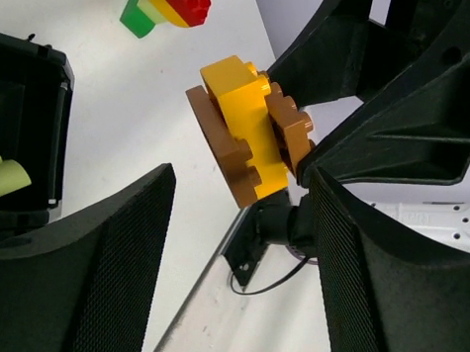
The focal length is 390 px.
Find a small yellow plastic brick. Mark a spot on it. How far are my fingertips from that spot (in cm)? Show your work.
Where the fingertips would meet: at (239, 171), depth ≈ 14.9 cm
Small yellow plastic brick: at (239, 90), depth ≈ 16.0 cm
Ahead = object depth - fingertip depth = 16.0 - 14.9 = 1.1 cm
Right of the fingertips ≈ 0.0 cm
Down from the fingertips ≈ -3.2 cm
Distance = √(ahead² + right² + down²) = √(1.1² + 0.0² + (-3.2)²) = 3.4 cm
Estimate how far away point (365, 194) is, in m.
0.879
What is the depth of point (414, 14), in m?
0.202
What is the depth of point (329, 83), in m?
0.236
